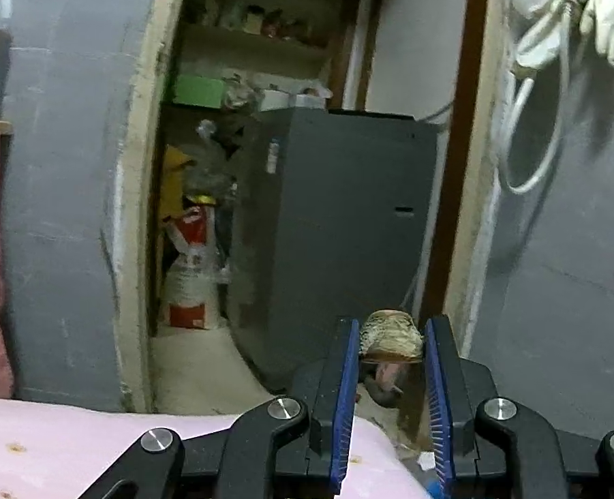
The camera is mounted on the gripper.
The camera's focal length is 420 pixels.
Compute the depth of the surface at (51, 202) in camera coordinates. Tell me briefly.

From the viewpoint of this photo, the surface at (51, 202) is 59.8 cm away.

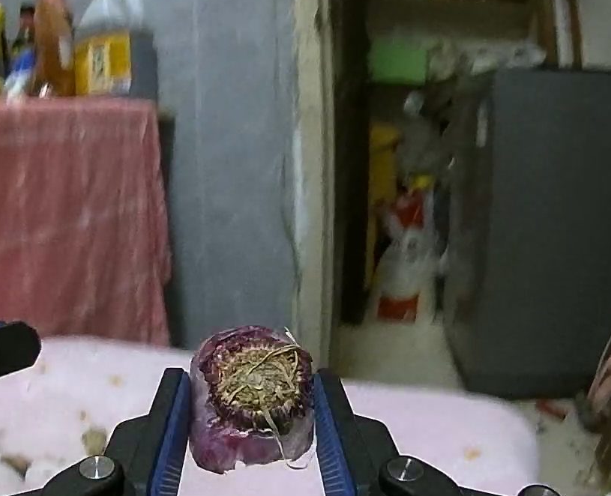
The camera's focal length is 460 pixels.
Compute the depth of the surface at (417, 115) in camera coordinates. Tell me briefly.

From the viewpoint of this photo, the surface at (417, 115) is 161.4 cm away.

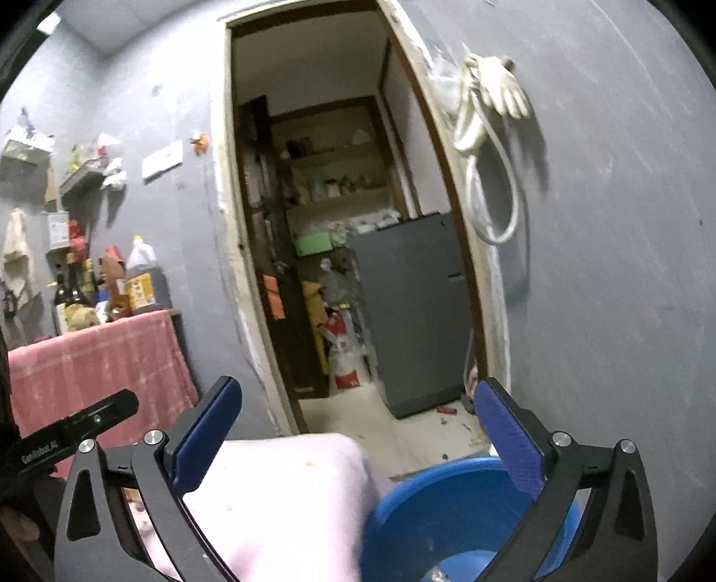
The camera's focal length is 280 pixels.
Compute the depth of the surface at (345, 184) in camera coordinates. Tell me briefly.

From the viewpoint of this photo, the surface at (345, 184) is 200.7 cm away.

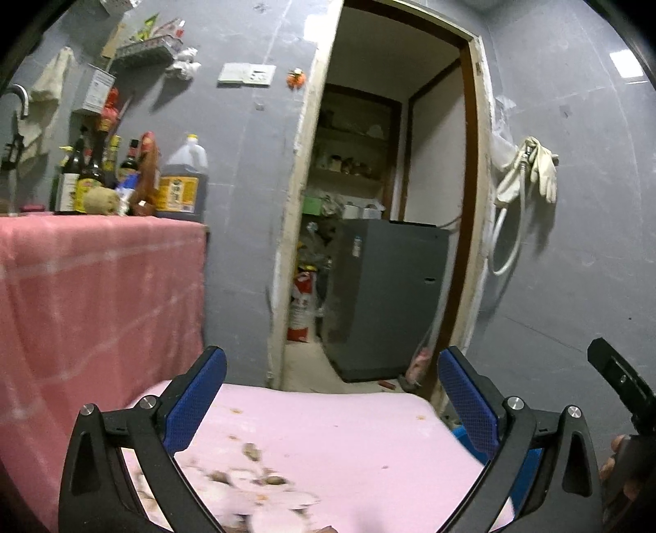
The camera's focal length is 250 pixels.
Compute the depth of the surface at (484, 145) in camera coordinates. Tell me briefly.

From the viewpoint of this photo, the surface at (484, 145) is 78.3 cm away.

